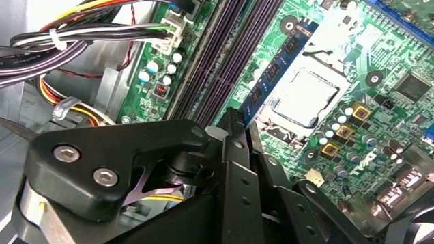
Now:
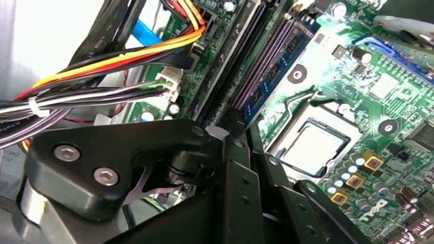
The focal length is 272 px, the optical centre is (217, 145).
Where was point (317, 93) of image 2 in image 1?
[308, 44]
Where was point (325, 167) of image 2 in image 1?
[316, 118]
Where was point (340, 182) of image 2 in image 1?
[331, 132]
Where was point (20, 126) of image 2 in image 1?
[40, 58]
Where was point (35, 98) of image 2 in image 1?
[56, 30]
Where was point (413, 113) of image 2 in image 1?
[397, 64]
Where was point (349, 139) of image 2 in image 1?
[338, 89]
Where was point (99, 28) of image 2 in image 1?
out of view
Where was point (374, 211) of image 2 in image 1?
[364, 165]
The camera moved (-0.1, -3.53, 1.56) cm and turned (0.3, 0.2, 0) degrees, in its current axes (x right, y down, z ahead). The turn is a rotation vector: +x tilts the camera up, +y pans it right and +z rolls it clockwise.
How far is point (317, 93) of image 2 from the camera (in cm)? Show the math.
Same point in image 1: (308, 44)
Lens distortion: small
Corrected for the turn = (308, 44) rotated by (-0.3, -0.2, 0) degrees = (307, 46)
Shift in y = 46 - 93 = -47 px
Pixels from centre = 46 - 145 = -99 px
Depth = (focal length * move down - pixels from centre * move ahead) / shift = (272 * (-3.53) - (-99) * 1.56) / (-47) = (-960.16 - (-154.44)) / (-47) = -805.72 / (-47) = 17.1 cm
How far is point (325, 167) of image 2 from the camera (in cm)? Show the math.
Same point in image 1: (316, 118)
Lens distortion: small
Corrected for the turn = (316, 118) rotated by (-0.3, -0.2, 0) degrees = (315, 119)
Shift in y = 119 - 167 = -48 px
Pixels from centre = 119 - 145 = -26 px
Depth = (focal length * move down - pixels from centre * move ahead) / shift = (272 * (-3.53) - (-26) * 1.56) / (-48) = (-960.16 - (-40.56)) / (-48) = -919.6 / (-48) = 19.2 cm
